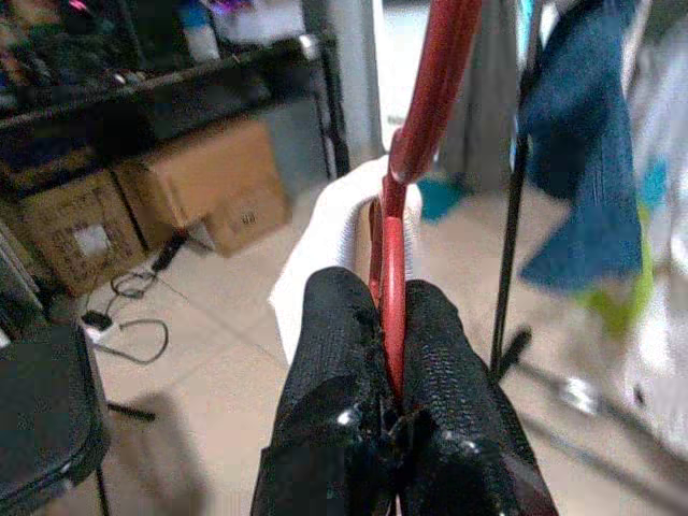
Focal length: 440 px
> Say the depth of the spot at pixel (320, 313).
Roughly 7.3 cm.
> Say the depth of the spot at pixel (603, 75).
Roughly 49.1 cm.
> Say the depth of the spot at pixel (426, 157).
Roughly 7.0 cm.
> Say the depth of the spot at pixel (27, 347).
Roughly 83.5 cm.
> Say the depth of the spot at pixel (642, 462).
Roughly 86.6 cm.
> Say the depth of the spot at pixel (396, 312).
Roughly 7.4 cm.
